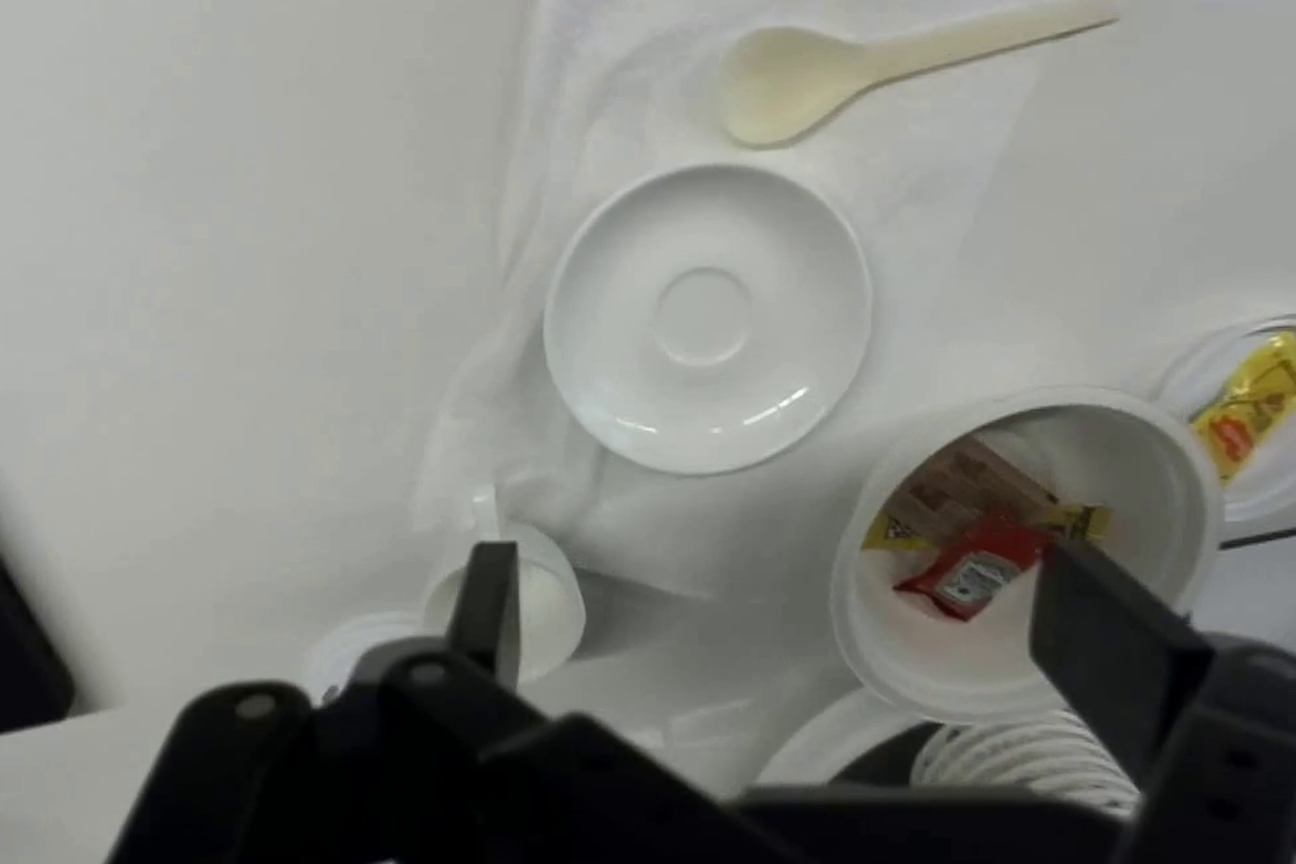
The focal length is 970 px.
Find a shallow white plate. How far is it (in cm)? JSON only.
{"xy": [713, 289], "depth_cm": 35.3}
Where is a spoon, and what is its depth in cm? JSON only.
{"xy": [794, 71], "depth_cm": 32.4}
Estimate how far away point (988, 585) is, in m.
0.400
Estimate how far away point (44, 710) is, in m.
0.408
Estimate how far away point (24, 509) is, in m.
0.383
